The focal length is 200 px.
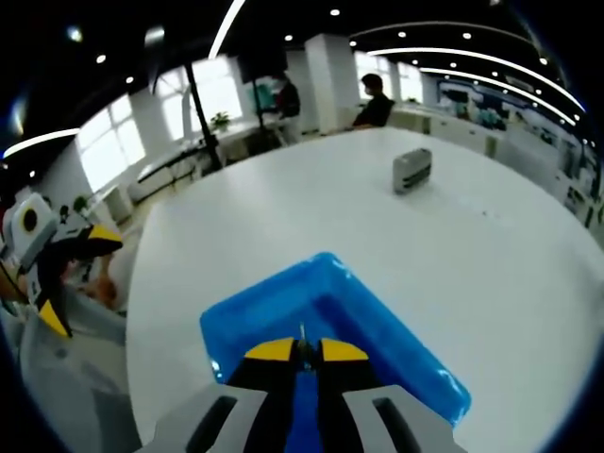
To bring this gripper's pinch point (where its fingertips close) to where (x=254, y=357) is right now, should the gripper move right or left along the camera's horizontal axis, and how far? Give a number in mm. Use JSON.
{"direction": "left", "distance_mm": 27}

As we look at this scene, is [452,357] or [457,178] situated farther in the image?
[457,178]

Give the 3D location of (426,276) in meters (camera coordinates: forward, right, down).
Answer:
(0.193, 0.137, 0.040)

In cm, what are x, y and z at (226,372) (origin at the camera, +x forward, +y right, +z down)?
(10.7, -5.3, 8.9)

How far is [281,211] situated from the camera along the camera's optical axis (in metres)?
0.339

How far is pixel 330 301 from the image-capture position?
185 millimetres

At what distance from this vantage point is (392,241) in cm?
24.5

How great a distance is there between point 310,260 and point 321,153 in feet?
1.661

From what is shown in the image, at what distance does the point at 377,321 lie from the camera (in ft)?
0.419

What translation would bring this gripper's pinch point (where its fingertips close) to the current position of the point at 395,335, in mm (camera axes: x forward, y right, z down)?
(-13, 56, 0)

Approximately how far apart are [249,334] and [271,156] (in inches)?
24.14

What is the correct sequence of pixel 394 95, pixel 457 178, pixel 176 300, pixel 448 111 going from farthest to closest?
pixel 394 95
pixel 448 111
pixel 457 178
pixel 176 300

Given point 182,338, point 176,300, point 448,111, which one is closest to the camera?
point 182,338

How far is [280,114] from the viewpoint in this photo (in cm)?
194.6

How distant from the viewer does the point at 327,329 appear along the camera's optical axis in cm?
16.7

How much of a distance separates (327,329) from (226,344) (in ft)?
0.295

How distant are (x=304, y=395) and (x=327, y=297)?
9.5 cm

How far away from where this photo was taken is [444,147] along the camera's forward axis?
57.5 centimetres

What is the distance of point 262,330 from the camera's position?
17.4 cm

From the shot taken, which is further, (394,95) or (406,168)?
(394,95)

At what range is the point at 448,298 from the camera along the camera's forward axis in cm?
16.6

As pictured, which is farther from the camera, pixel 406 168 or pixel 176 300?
pixel 406 168

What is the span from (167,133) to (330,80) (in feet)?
10.828

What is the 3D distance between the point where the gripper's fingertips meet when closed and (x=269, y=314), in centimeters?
5.9

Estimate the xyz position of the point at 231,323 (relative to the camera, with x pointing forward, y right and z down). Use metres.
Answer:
(0.153, -0.062, 0.069)

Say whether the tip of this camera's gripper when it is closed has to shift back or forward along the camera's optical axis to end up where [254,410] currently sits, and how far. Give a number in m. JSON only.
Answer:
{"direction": "back", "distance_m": 0.083}

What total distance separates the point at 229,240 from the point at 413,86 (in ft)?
20.296
